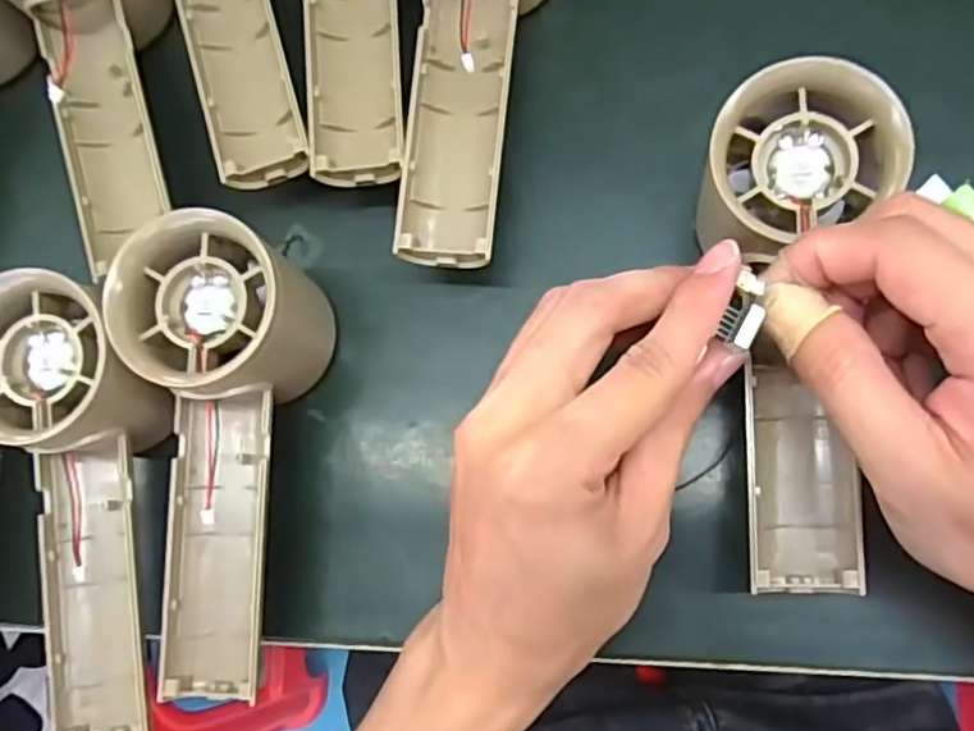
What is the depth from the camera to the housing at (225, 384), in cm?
25.6
